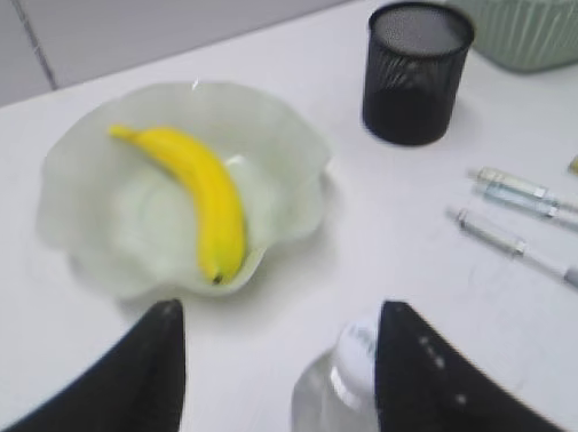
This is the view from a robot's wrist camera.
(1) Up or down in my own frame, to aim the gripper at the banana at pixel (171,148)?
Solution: down
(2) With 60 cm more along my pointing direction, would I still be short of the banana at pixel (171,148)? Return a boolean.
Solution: false
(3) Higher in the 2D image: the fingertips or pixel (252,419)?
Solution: the fingertips
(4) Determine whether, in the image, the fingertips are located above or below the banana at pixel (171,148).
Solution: below
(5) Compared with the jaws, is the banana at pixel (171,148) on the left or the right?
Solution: left
